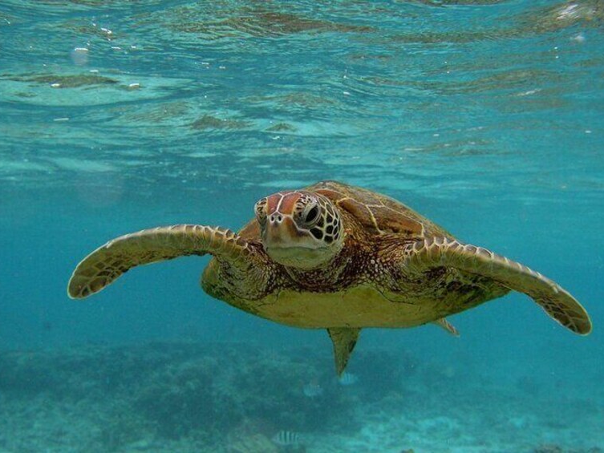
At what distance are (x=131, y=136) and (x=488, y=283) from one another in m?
16.2

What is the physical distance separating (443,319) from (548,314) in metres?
2.76

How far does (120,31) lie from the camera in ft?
33.8

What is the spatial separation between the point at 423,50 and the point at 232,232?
864cm

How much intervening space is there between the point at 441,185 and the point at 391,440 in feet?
47.8

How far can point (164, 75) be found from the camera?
12740 millimetres

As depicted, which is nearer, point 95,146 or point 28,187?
point 95,146

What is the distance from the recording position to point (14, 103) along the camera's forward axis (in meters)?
14.9

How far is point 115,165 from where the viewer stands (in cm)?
2358

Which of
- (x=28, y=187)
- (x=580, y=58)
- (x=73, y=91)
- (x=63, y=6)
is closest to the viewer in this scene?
(x=63, y=6)

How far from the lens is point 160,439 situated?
14.0 m

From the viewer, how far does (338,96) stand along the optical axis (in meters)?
14.3

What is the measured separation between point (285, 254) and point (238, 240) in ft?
3.01

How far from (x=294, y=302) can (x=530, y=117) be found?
44.5 ft

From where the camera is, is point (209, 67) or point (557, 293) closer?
point (557, 293)

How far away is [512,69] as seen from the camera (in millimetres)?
12276

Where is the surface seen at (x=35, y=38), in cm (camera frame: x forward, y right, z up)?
(1051, -535, 379)

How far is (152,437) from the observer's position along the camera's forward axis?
46.4 ft

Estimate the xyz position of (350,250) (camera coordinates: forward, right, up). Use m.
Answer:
(4.34, 0.40, -0.20)

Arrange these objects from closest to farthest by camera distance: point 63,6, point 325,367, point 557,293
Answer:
point 557,293, point 63,6, point 325,367

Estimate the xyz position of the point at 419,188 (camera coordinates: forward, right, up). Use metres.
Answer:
(28.28, 6.30, 2.07)

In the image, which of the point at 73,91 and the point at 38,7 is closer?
the point at 38,7

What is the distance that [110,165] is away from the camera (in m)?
23.6
